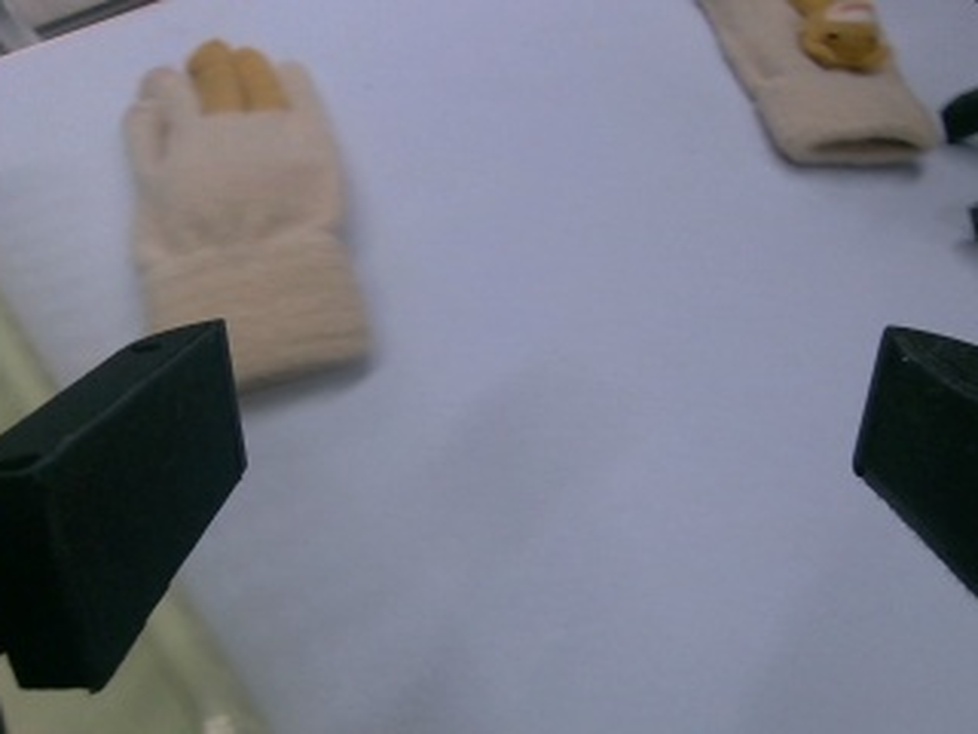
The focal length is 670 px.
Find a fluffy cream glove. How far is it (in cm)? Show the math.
Location: (239, 252)
Edges: (134, 231), (339, 197)
Span in the image = √((339 − 134)² + (231 − 197)²) = 208 px
True span ≈ 7.5 cm
Depth = focal length × true span ÷ span in the image = 670 × 7.5 ÷ 208 = 24.2 cm
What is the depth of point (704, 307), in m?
0.268
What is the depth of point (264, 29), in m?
0.352
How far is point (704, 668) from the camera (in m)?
0.194
